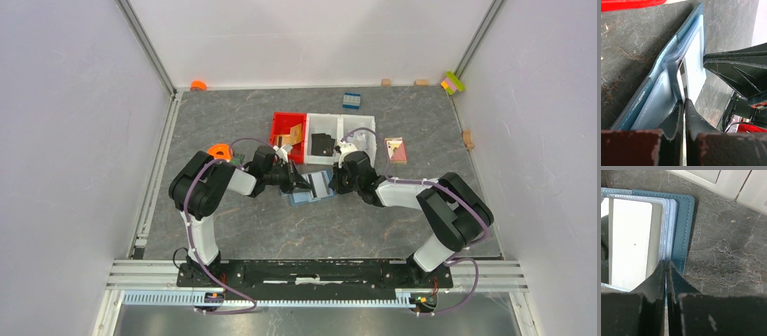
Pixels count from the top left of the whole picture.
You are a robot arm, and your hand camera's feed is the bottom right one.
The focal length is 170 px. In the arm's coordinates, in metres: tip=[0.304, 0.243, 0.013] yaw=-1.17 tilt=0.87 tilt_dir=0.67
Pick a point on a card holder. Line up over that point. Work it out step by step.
Card holder: pixel (684, 228)
Where the gripper would land: (668, 261)
Error right in the picture: about 0.015 m
Error up in the picture: about 0.031 m
Picture right, in the arm's axes = (cos(yaw), sin(yaw)) = (cos(-1.17), sin(-1.17)) = (0.390, -0.921)
Picture up, in the arm's axes = (-sin(yaw), cos(yaw)) = (0.921, 0.390)
Move = error right * picture right + error up * picture up = 0.015 * (0.390, -0.921) + 0.031 * (0.921, 0.390) = (0.034, -0.002) m
Goal = tip + move = (0.304, 0.243) + (0.034, -0.002) = (0.338, 0.241) m
Length of the move = sqrt(0.034^2 + (-0.002)^2) = 0.034 m
Lined up before moving (within 0.02 m)? 0.034 >= 0.02, so no
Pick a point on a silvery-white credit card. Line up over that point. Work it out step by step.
Silvery-white credit card: pixel (630, 240)
Where the gripper would land: (668, 261)
Error right in the picture: about -0.035 m
Error up in the picture: about 0.020 m
Picture right, in the arm's axes = (cos(yaw), sin(yaw)) = (cos(-1.17), sin(-1.17)) = (0.390, -0.921)
Picture up, in the arm's axes = (-sin(yaw), cos(yaw)) = (0.921, 0.390)
Move = error right * picture right + error up * picture up = -0.035 * (0.390, -0.921) + 0.020 * (0.921, 0.390) = (0.005, 0.040) m
Goal = tip + move = (0.304, 0.243) + (0.005, 0.040) = (0.309, 0.283) m
Length of the move = sqrt(0.005^2 + 0.040^2) = 0.040 m
Lined up before moving (within 0.02 m)? 0.040 >= 0.02, so no
